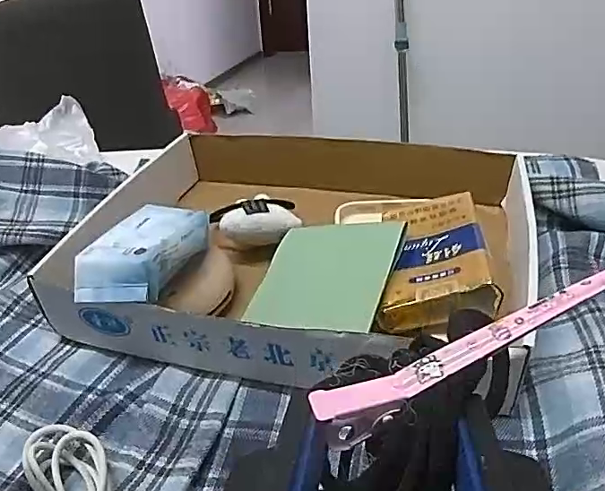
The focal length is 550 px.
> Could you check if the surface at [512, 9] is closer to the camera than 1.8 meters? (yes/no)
Yes.
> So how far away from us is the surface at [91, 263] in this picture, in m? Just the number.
0.242
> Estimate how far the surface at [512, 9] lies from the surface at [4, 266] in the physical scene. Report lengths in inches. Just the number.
48.8
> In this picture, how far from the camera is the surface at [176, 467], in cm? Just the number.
20.5
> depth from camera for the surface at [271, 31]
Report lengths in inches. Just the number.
159.6
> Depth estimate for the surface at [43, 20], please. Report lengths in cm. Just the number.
94.3
